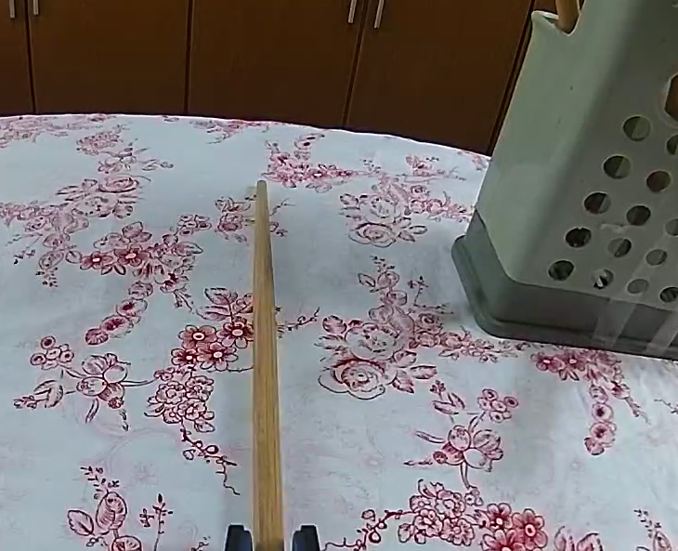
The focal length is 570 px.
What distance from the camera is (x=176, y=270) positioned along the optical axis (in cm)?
19.3

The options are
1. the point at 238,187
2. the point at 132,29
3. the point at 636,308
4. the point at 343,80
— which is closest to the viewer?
the point at 636,308

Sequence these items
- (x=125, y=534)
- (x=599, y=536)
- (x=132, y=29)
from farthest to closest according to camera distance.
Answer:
(x=132, y=29), (x=599, y=536), (x=125, y=534)

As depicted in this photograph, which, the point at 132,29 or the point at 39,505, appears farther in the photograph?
the point at 132,29

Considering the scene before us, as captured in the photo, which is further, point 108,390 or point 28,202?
point 28,202

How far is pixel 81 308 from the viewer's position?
172 mm

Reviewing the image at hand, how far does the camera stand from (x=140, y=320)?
172 millimetres

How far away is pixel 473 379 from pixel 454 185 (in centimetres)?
12.4

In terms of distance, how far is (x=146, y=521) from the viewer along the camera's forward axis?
0.393 ft

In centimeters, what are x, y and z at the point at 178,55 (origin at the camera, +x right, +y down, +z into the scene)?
(-34.8, -52.4, 122.7)

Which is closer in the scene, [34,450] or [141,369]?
[34,450]

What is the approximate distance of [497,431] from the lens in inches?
6.50

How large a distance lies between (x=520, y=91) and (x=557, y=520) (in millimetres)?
139

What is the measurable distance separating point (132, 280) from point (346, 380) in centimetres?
8.0

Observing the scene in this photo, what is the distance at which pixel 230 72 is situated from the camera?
1271 millimetres

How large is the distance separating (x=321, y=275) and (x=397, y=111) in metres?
1.246

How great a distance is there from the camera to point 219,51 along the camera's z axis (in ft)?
4.053

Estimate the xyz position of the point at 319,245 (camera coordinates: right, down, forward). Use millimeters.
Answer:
(-7, -11, 219)

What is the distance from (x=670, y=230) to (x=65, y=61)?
1.349 m

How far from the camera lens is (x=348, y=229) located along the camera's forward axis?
0.761 feet

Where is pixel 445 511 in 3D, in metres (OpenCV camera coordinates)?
(0.029, 0.060, 0.139)

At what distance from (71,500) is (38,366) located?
48 mm

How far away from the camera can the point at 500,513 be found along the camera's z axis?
14.2 cm
